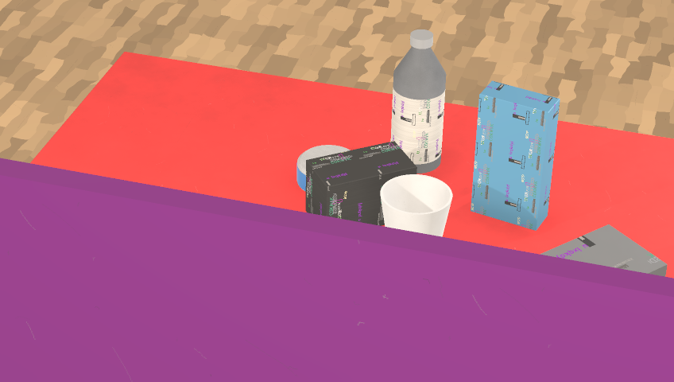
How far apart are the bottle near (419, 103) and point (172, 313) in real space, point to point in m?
about 1.00 m
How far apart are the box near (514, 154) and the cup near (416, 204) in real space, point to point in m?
about 0.14 m
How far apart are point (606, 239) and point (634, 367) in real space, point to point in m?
about 0.89 m
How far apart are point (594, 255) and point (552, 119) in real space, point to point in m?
about 0.18 m
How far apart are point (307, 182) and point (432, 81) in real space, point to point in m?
about 0.21 m
